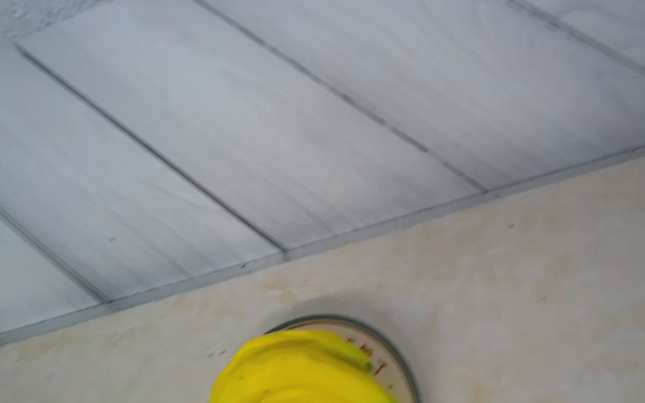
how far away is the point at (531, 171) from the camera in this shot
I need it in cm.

About 42.5 centimetres from the camera.

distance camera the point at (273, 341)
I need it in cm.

That's 34.3 centimetres.

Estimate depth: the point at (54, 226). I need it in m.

About 0.477 metres.

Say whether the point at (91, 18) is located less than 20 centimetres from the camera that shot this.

no

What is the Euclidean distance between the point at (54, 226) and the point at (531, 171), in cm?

Looks like 48.8 centimetres.

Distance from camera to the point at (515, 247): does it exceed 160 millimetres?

yes

